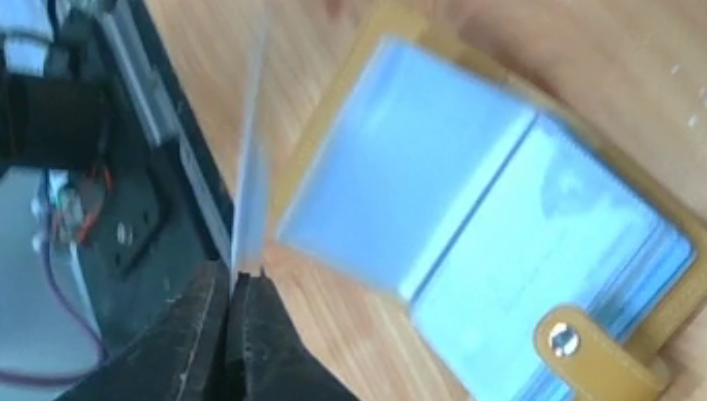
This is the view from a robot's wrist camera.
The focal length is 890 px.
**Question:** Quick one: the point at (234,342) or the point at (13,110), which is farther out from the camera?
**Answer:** The point at (13,110).

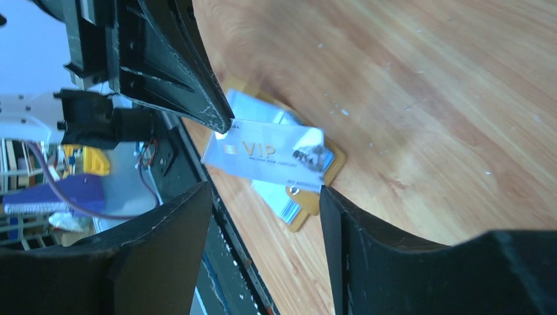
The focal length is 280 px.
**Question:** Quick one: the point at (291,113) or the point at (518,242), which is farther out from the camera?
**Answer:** The point at (291,113).

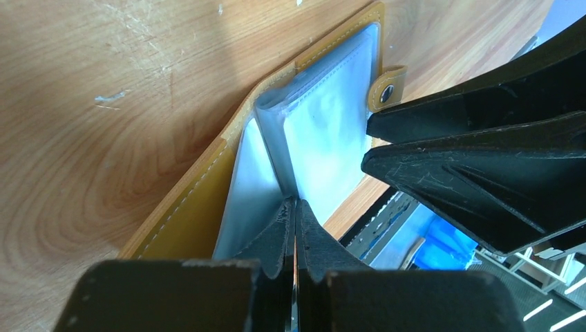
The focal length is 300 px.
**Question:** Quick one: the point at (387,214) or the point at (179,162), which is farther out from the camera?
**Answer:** The point at (387,214).

